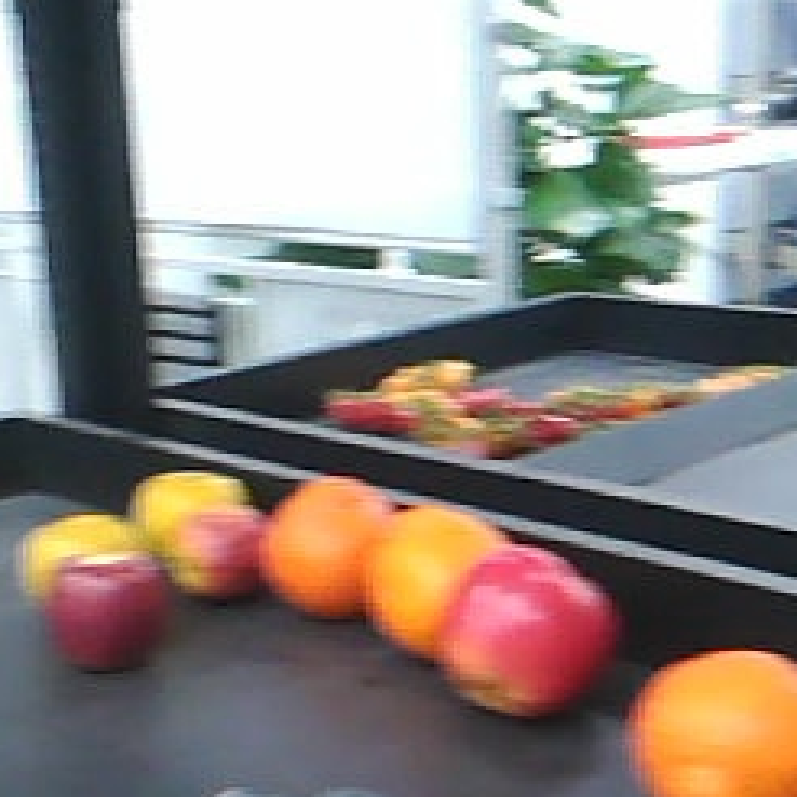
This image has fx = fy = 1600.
* **the apple at (532, 630) depth (from camera):** 87.9 centimeters
* **breadth of the apple at (532, 630):** 9.5 centimeters
